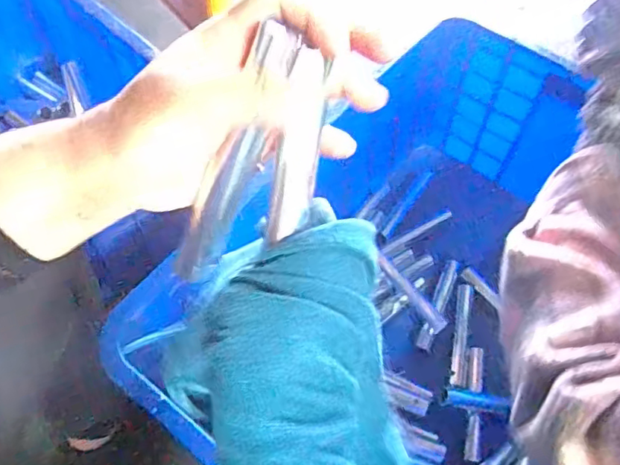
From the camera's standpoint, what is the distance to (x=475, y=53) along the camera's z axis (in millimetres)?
732

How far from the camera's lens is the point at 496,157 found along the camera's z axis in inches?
33.52

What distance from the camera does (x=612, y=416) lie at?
0.32 meters

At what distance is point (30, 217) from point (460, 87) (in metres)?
0.67

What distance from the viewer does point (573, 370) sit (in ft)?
1.12

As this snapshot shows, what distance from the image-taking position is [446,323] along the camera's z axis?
0.73 m

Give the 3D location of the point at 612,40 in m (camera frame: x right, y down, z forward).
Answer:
(0.248, -0.157, 0.460)

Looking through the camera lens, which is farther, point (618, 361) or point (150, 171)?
point (618, 361)

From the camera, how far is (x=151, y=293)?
0.30 m

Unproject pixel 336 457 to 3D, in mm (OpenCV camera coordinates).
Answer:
(11, 95, 238)

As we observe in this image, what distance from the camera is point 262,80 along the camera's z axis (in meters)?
0.24

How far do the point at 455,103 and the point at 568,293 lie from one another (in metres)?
0.50

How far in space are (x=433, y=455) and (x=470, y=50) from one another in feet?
1.66

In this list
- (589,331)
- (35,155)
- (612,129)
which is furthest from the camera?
(612,129)

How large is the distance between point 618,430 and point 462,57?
1.808 feet

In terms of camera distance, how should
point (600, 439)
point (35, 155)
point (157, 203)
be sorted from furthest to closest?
point (600, 439)
point (157, 203)
point (35, 155)

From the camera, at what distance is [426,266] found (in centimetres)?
79.4

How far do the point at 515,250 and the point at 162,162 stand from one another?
29.2 cm

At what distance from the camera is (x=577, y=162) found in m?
0.43

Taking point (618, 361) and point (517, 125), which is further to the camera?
point (517, 125)

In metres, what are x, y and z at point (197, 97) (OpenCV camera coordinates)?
(-0.046, -0.055, 0.231)

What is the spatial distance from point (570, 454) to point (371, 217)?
542 millimetres

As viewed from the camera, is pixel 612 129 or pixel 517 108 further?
pixel 517 108
